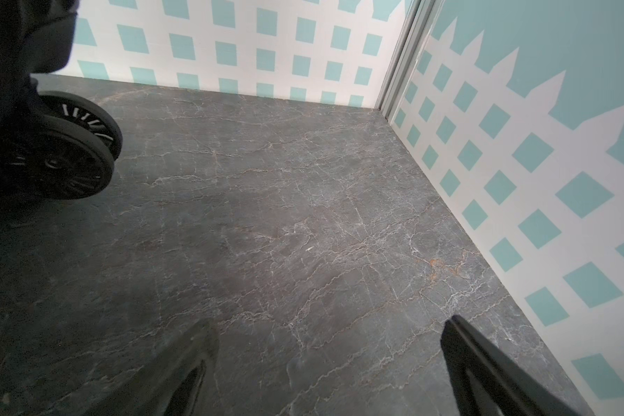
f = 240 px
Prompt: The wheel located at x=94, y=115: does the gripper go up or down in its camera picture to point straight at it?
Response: up

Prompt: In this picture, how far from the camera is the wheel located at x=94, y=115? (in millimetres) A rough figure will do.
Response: about 197 mm

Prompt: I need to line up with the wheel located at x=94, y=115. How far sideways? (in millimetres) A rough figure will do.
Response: 200 mm to the left

